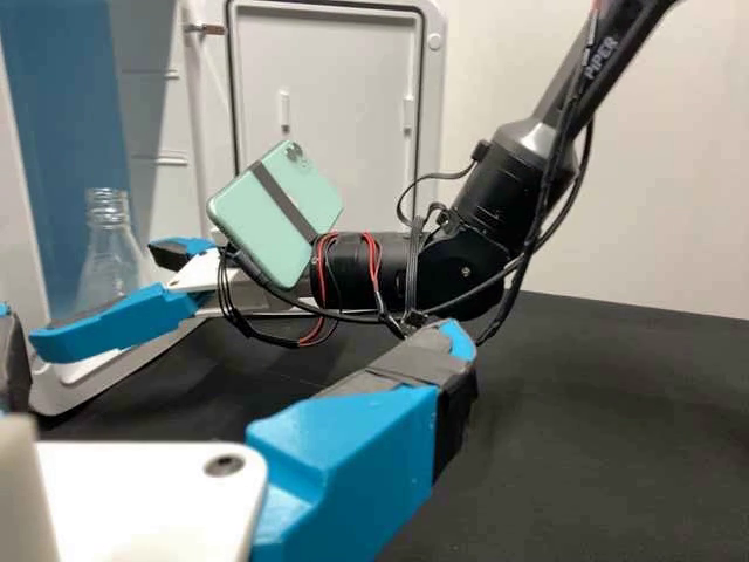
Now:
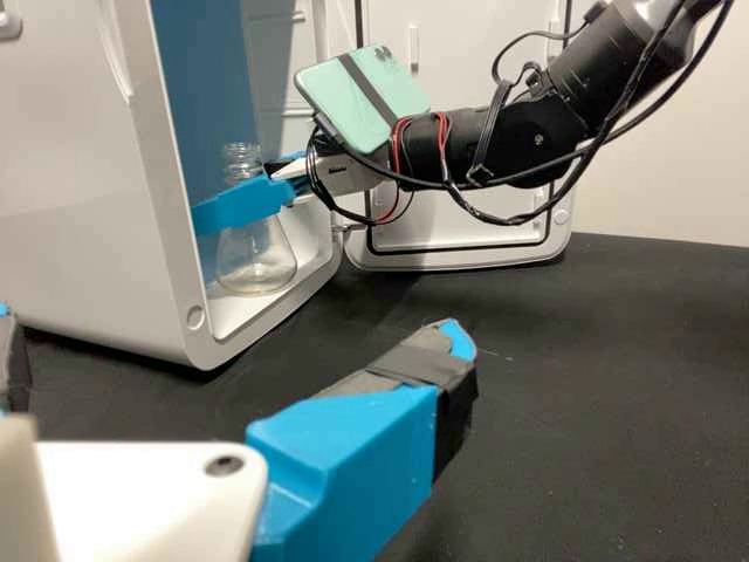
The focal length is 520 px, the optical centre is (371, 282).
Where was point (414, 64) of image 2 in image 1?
[285, 126]
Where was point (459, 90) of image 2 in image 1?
[327, 153]
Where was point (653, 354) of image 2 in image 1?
[482, 391]
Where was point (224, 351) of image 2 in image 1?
[71, 397]
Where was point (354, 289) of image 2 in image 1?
[224, 333]
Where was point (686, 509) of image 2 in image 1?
[481, 526]
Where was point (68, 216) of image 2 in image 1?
out of view
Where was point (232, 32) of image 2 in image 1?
[105, 83]
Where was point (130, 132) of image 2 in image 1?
out of view
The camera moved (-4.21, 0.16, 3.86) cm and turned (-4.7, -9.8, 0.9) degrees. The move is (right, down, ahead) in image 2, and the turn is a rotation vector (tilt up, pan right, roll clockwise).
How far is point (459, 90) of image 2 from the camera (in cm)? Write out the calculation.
Match in image 1: (327, 153)
Lens distortion: small
With the camera's turn undone = (327, 153) rotated by (4.7, 9.8, -0.9) degrees = (414, 107)
Disparity in x = 414 - 459 = -45 px
Pixels from centre = 414 - 371 = 43 px
Depth = (focal length * move right - pixels from centre * move ahead) / disparity = (520 * (-4.21) - 43 * 3.86) / (-45) = (-2189.2 - 165.98) / (-45) = -2355.18 / (-45) = 52.3 cm
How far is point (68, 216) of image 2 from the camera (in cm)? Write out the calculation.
Match in image 1: out of view, so can't triangulate
Depth ~ 38.2 cm
